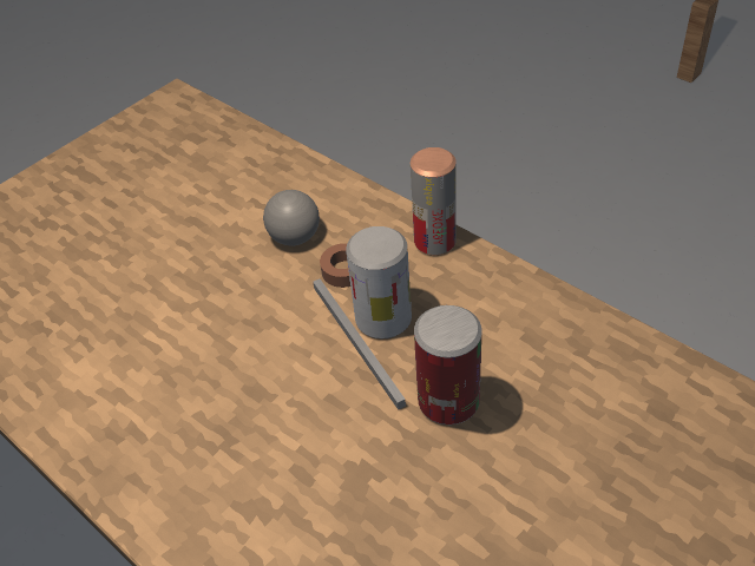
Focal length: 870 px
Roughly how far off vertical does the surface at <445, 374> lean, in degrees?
0°
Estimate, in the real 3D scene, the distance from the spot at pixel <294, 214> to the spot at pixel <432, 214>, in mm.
170mm
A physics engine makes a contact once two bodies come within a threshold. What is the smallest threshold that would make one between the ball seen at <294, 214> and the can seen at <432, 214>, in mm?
119mm
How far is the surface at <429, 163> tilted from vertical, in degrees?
90°
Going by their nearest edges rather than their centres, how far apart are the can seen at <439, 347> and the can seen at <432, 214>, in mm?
185mm
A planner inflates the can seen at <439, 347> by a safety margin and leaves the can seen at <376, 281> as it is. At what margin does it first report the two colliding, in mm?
73mm
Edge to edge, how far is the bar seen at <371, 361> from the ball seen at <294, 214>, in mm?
62mm
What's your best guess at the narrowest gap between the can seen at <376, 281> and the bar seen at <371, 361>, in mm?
6mm
